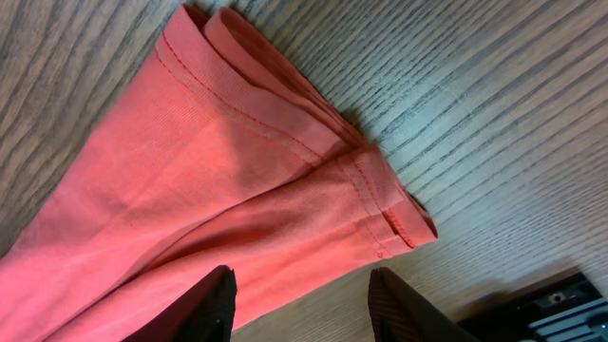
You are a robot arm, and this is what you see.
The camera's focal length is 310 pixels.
whats the distance to the coral cloth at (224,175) from the gripper fingers
A: 0.033 meters
B: 0.072 meters
C: 0.007 meters
D: 0.015 meters

B

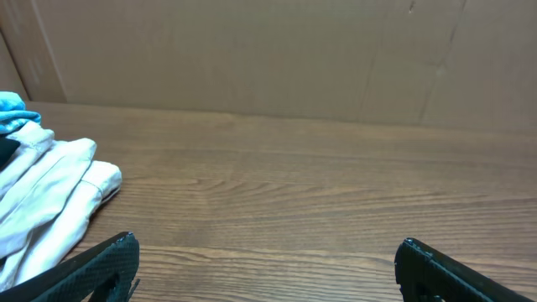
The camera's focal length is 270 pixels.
whats the distance to the cloth at (15,117) from the gripper fingers
A: 0.208 meters
B: 0.356 meters
C: 1.040 meters
D: 0.608 meters

B

